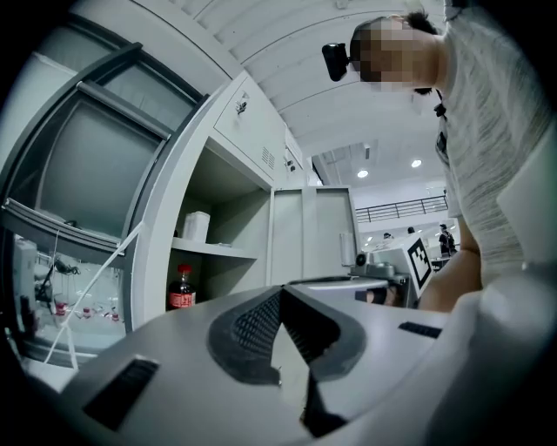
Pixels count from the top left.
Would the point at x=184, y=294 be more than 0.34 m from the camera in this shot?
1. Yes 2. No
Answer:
2
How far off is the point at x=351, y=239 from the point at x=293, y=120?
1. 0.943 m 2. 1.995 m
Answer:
2
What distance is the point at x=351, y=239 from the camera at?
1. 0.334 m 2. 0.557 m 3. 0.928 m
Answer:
1
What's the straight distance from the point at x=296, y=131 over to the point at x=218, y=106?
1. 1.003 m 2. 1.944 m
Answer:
2
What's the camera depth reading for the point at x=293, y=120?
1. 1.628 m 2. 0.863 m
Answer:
1
